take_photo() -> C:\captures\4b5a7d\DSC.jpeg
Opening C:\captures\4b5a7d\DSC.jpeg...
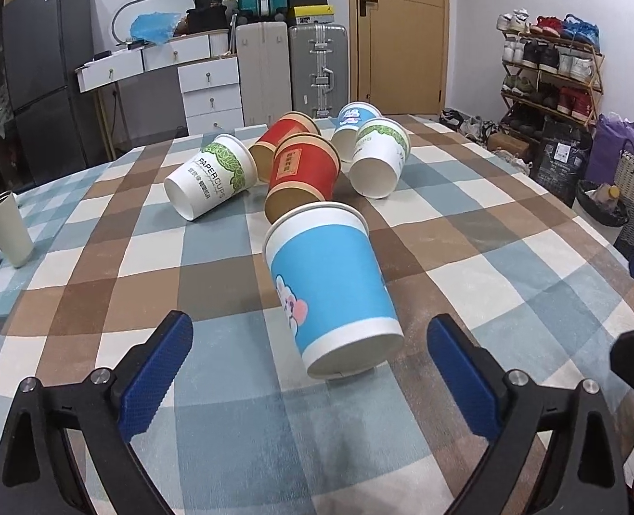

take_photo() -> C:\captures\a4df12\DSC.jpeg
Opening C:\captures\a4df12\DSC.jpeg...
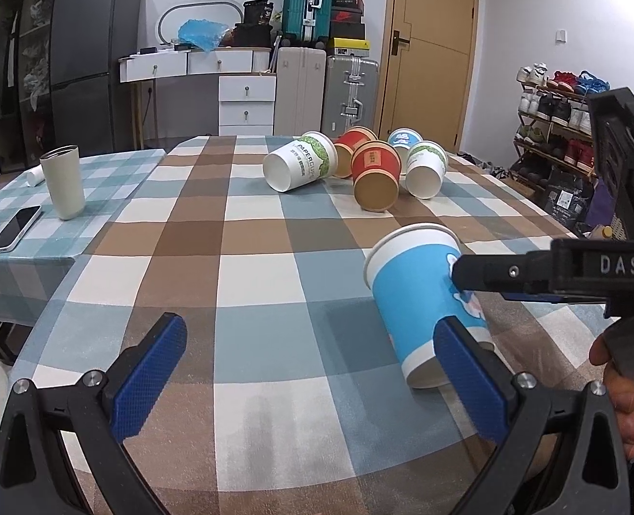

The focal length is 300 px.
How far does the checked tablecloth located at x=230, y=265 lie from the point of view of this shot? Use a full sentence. The picture puts the checked tablecloth located at x=230, y=265 at a depth of 10.5 inches.
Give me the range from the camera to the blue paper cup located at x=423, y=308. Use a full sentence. From the look of it, the blue paper cup located at x=423, y=308 is 6.3 inches from the camera.
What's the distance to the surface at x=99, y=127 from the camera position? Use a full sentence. The surface at x=99, y=127 is at a depth of 62.9 inches.
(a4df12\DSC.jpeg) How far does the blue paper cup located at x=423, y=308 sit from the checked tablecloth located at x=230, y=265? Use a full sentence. Taking depth into account, the checked tablecloth located at x=230, y=265 and the blue paper cup located at x=423, y=308 are 7.0 inches apart.
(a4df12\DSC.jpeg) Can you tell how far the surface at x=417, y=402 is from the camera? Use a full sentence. Relative to the camera, the surface at x=417, y=402 sits at a depth of 6.6 inches.
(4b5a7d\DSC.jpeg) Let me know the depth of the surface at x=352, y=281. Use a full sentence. In camera coordinates, the surface at x=352, y=281 has a depth of 6.4 inches.
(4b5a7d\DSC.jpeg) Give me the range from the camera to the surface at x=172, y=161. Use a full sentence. From where the picture was taken, the surface at x=172, y=161 is about 18.4 inches away.
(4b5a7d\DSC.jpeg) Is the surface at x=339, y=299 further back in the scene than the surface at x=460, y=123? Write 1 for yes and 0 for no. 0
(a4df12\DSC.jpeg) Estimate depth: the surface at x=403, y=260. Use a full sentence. From where the picture was taken, the surface at x=403, y=260 is about 7.3 inches away.
